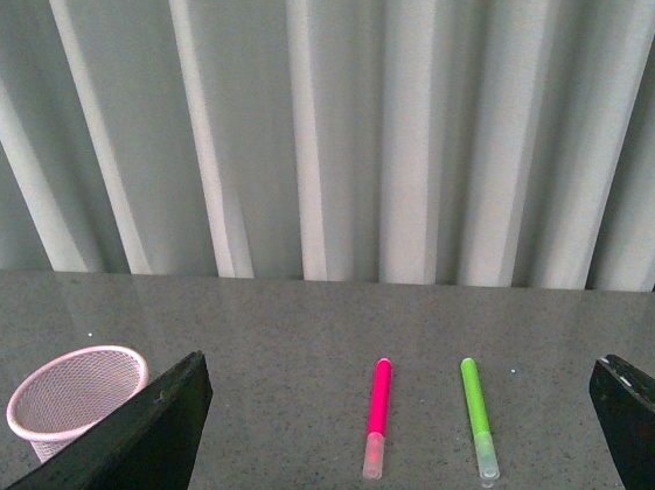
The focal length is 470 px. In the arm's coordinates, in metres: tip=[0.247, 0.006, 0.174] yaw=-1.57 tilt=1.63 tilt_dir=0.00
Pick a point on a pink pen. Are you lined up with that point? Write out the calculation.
Pink pen: pixel (377, 415)
Going straight down, the gripper lands: below the image
Gap right in the image ≈ 0.006 m
Gap up in the image ≈ 0.234 m
Image right, in the arm's axes = (cos(yaw), sin(yaw)) = (cos(-1.57), sin(-1.57)) = (0.001, -1.000)
Image up, in the arm's axes = (-sin(yaw), cos(yaw)) = (1.000, 0.001)
Move = gap right * image right + gap up * image up = 0.006 * (0.001, -1.000) + 0.234 * (1.000, 0.001) = (0.234, -0.006) m
Target = tip + move = (0.247, 0.006) + (0.234, -0.006) = (0.481, 0.000) m
Length of the move = sqrt(0.234^2 + (-0.006)^2) = 0.234 m
Lined up (within 0.02 m)? 0.234 >= 0.02, so no
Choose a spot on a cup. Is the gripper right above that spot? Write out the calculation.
Cup: pixel (75, 399)
Going straight down, the gripper lands: below the image
Gap right in the image ≈ -0.231 m
Gap up in the image ≈ 0.193 m
Image right, in the arm's axes = (cos(yaw), sin(yaw)) = (cos(-1.57), sin(-1.57)) = (0.001, -1.000)
Image up, in the arm's axes = (-sin(yaw), cos(yaw)) = (1.000, 0.001)
Move = gap right * image right + gap up * image up = -0.231 * (0.001, -1.000) + 0.193 * (1.000, 0.001) = (0.193, 0.231) m
Target = tip + move = (0.247, 0.006) + (0.193, 0.231) = (0.440, 0.237) m
Length of the move = sqrt(0.193^2 + 0.231^2) = 0.301 m
Lined up (within 0.02 m)? 0.301 >= 0.02, so no
